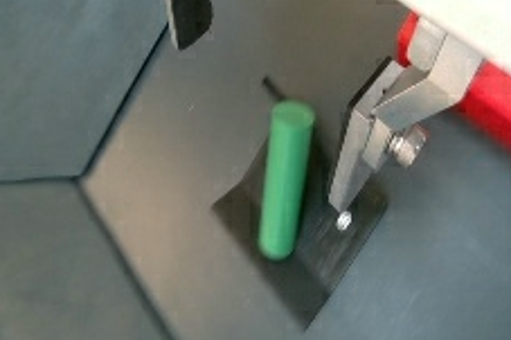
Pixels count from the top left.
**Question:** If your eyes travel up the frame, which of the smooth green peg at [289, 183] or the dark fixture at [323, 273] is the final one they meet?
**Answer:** The smooth green peg.

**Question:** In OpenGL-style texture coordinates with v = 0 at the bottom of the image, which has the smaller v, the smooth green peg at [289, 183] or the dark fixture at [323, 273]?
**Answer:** The dark fixture.

